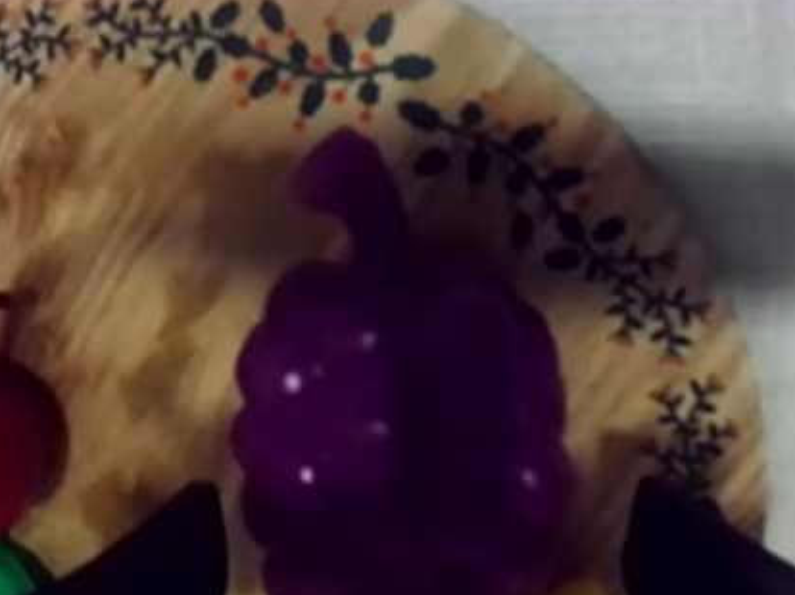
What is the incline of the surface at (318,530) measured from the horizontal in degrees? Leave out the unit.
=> 18
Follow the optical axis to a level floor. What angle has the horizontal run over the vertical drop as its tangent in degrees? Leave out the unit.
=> 16
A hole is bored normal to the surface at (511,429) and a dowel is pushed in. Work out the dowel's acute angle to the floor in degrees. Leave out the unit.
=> 55
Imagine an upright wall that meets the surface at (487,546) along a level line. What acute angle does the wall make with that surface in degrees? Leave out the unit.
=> 75
